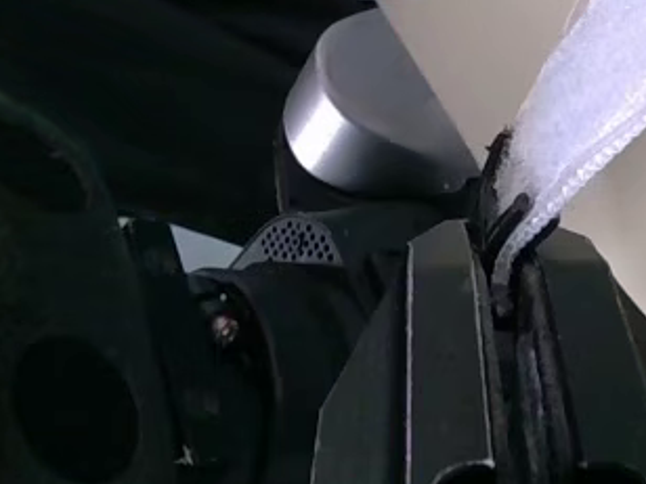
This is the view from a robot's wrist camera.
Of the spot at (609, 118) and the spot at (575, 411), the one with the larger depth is the spot at (609, 118).
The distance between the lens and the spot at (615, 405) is 2.5 inches.
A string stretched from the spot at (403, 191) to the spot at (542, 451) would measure 11.7 inches.
